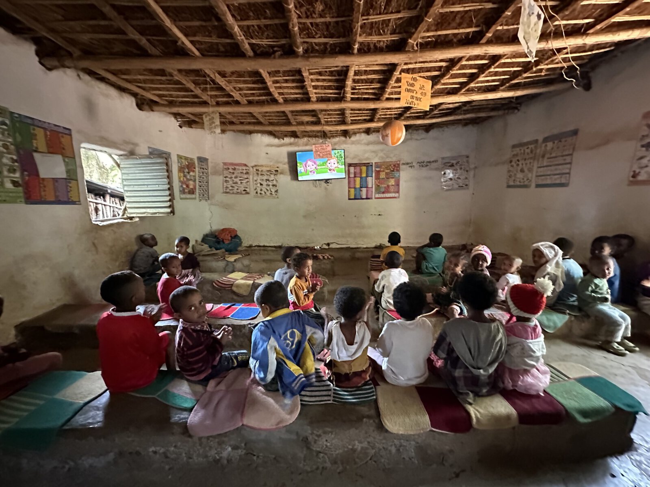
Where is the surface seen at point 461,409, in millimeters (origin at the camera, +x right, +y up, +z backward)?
(811, -990, -1823)

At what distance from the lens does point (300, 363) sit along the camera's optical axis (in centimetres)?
204

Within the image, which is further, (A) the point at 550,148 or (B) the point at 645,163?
(A) the point at 550,148

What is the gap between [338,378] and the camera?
2.06 metres

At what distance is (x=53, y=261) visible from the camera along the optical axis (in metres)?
3.29

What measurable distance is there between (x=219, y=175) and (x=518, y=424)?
6596mm

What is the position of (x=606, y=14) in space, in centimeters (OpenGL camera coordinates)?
(250, 204, -272)

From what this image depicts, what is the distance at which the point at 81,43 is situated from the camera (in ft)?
9.87

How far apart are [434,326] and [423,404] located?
160cm

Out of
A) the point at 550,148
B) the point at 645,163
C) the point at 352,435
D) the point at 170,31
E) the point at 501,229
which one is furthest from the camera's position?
the point at 501,229

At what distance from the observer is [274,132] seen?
6758mm

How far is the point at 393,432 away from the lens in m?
1.74

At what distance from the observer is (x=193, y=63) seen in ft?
10.2

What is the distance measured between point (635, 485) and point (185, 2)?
434 centimetres

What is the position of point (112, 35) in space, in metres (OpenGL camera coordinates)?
(-1.93, 1.89, -2.79)

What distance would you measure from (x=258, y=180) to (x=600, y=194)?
6.01 metres

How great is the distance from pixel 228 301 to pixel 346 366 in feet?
9.73

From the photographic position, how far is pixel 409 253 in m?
6.43

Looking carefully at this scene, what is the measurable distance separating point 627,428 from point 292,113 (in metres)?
5.44

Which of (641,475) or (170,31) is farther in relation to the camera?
(170,31)

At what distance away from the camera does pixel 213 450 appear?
1.76m

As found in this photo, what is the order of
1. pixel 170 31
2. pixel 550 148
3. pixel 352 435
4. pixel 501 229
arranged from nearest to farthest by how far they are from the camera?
pixel 352 435, pixel 170 31, pixel 550 148, pixel 501 229
